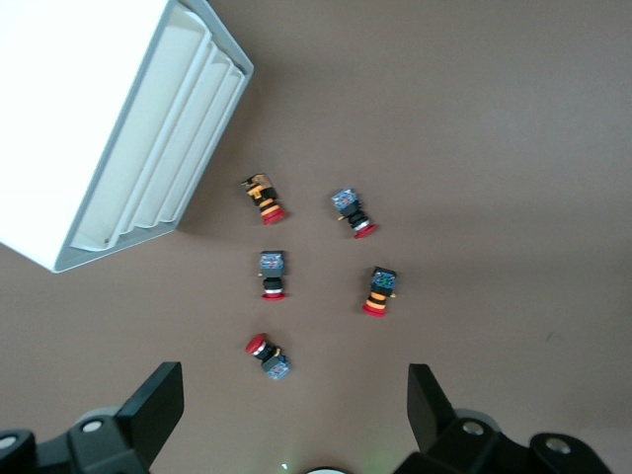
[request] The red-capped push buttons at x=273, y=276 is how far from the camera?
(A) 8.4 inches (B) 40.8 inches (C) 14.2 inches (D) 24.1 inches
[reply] (D)
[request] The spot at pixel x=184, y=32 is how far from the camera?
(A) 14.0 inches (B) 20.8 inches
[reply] (A)
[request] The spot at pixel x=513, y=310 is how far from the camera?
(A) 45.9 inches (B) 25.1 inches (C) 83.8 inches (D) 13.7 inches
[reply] (B)
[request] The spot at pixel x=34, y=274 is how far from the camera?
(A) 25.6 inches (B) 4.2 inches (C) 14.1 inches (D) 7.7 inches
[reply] (A)
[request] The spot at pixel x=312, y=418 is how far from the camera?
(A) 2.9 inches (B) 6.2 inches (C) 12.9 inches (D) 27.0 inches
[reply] (D)
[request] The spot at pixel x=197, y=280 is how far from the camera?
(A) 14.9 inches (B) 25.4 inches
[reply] (B)
